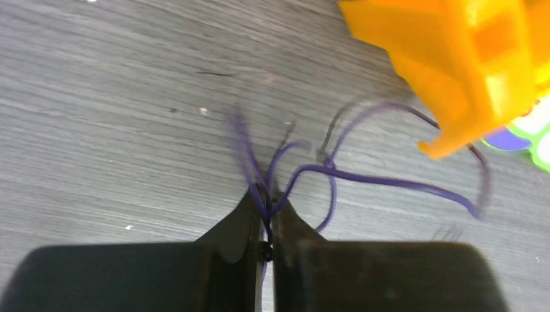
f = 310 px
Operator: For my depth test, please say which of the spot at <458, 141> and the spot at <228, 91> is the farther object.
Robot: The spot at <228, 91>.
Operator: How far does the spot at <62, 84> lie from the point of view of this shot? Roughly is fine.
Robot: 12 cm.
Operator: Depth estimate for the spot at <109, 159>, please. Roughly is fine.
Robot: 14 cm.
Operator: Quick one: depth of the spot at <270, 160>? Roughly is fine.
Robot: 14 cm.
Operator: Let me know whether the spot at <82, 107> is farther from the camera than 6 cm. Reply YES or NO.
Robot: YES.
